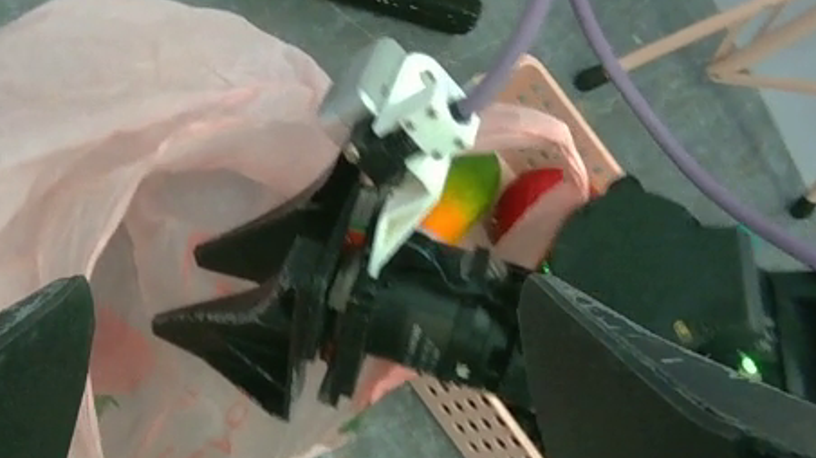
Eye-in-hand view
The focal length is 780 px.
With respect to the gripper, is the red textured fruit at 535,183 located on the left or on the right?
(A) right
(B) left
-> A
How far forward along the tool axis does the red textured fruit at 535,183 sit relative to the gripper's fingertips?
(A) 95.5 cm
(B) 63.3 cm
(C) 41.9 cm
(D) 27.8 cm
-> D
